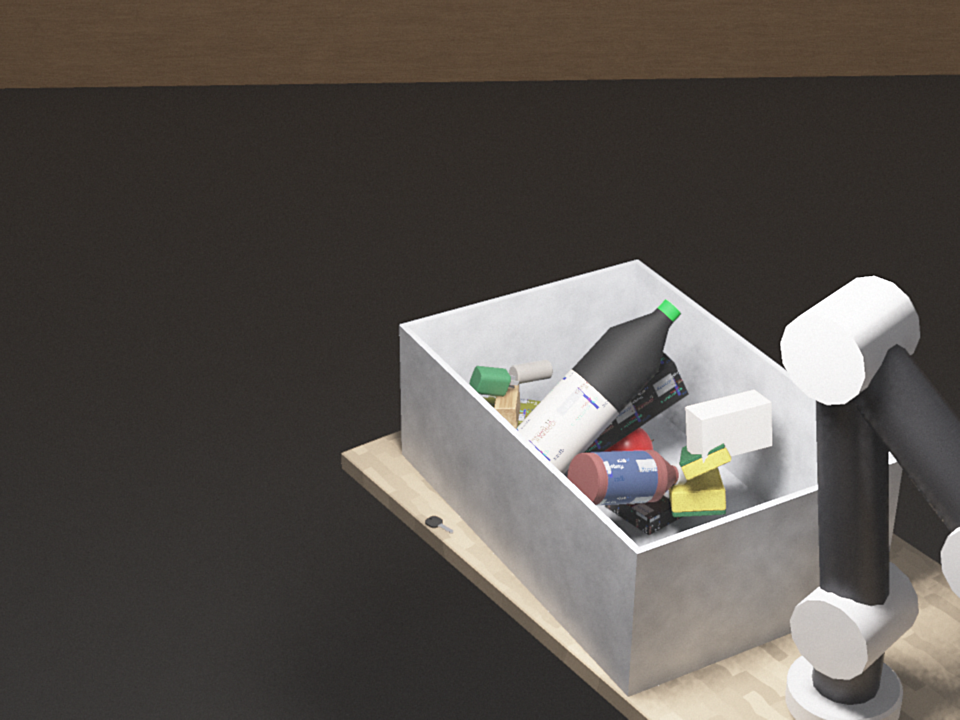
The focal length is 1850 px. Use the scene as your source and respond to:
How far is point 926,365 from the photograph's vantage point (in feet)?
14.60

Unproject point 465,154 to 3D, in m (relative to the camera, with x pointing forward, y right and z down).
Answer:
(5.455, -0.043, -0.607)

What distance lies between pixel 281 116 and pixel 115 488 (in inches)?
78.11

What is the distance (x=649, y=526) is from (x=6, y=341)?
244.9 centimetres

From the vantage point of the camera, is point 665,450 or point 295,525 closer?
point 665,450

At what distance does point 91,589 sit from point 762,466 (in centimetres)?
164.6

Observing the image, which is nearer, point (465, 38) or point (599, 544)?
point (599, 544)

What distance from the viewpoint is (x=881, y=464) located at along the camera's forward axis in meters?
2.05

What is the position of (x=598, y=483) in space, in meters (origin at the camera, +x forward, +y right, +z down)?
(2.388, 0.153, 0.160)

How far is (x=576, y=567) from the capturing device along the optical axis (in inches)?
90.14

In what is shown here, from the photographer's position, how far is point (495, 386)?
2551 mm

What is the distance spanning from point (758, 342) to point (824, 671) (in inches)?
95.49

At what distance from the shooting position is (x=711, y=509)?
8.137 feet

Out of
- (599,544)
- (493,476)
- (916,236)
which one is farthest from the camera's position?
(916,236)

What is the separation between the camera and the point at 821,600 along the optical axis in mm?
2123

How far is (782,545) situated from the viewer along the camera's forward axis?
226.9cm

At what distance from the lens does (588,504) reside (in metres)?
2.22
